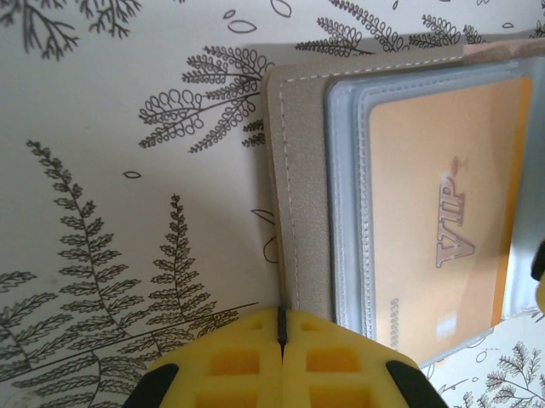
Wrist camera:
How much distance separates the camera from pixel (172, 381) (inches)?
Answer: Approximately 2.3 inches.
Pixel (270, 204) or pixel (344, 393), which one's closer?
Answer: Pixel (344, 393), I think.
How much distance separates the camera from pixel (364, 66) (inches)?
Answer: That's 3.1 inches.
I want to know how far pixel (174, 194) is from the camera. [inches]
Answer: I'd estimate 2.9 inches.
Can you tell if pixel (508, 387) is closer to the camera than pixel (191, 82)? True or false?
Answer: False
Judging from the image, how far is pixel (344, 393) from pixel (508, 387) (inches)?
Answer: Around 6.2 inches, point to point.
